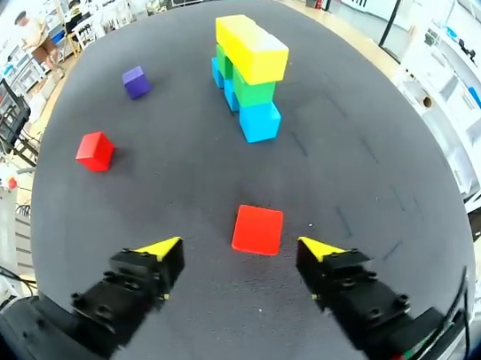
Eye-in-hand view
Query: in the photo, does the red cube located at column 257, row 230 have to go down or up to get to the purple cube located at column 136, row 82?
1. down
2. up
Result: 2
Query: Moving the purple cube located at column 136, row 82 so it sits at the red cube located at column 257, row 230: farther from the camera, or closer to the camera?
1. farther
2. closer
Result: 2
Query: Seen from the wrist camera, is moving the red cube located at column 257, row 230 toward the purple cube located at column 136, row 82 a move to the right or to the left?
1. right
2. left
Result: 2
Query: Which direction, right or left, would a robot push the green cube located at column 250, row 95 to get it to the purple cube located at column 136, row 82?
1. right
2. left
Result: 2
